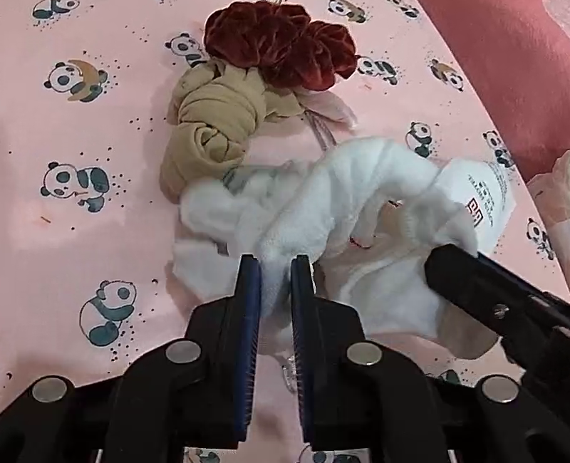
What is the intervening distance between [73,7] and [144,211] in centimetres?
15.4

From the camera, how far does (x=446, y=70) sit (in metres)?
0.336

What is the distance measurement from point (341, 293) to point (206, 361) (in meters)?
0.092

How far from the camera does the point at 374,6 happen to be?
343 mm

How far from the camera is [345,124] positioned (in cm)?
26.8

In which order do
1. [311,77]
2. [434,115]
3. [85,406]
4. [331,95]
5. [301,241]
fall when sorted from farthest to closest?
1. [434,115]
2. [331,95]
3. [311,77]
4. [301,241]
5. [85,406]

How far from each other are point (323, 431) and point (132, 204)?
6.36 inches

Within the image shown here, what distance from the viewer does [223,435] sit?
0.230ft

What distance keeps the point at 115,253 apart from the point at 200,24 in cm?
16.5

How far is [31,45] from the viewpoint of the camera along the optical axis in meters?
0.213

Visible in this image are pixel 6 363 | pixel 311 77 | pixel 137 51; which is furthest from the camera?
pixel 137 51

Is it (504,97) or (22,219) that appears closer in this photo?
(22,219)

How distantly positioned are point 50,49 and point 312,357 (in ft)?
0.774

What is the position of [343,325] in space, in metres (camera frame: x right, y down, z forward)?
(0.012, 0.020, 0.092)

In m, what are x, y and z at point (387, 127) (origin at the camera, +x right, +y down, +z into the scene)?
(0.070, -0.069, 0.283)

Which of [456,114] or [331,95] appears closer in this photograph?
[331,95]

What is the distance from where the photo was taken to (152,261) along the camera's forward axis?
0.196 m

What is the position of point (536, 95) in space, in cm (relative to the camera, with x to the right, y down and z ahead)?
(29.4, -14.5, 43.1)

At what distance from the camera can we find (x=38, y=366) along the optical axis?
0.161m

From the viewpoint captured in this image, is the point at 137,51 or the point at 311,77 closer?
the point at 311,77

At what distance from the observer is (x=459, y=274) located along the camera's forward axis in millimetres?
140

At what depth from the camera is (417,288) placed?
0.156m
